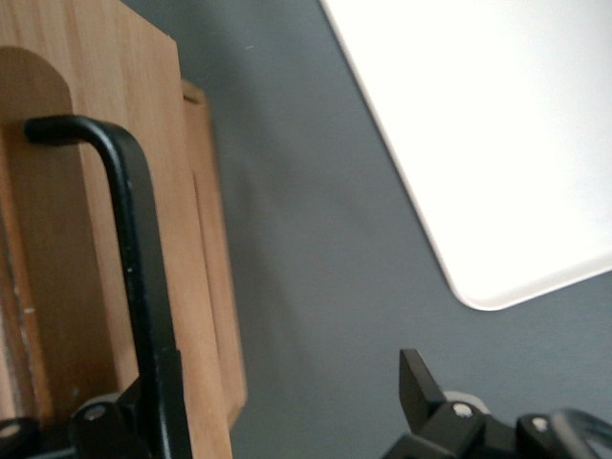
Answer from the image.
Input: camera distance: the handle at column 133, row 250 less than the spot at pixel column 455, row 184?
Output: yes
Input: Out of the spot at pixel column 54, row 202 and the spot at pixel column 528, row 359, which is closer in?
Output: the spot at pixel column 54, row 202
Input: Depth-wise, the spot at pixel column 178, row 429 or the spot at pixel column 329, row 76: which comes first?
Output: the spot at pixel column 178, row 429
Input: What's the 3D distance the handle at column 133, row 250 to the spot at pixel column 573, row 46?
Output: approximately 39.4 centimeters
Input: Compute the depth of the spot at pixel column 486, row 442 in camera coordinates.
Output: approximately 8.9 centimeters
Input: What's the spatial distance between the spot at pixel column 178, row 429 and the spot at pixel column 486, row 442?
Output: approximately 9.5 centimeters
